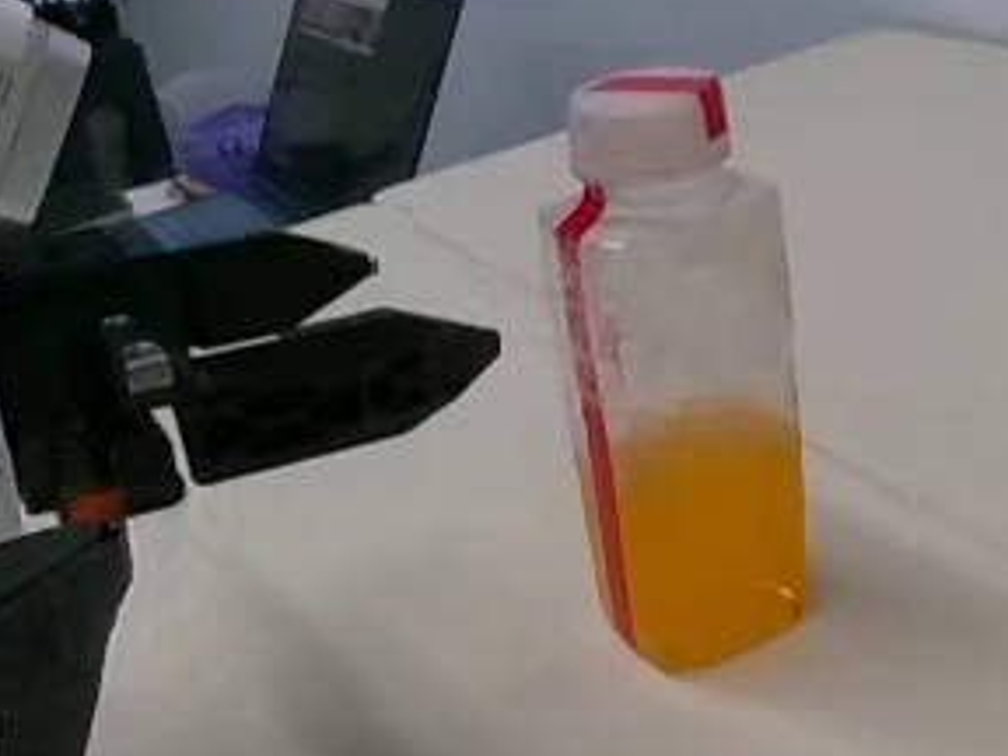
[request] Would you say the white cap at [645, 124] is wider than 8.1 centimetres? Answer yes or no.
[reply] No
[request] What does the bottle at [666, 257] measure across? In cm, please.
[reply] 5.8 centimetres
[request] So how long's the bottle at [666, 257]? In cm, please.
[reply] 16.0 centimetres
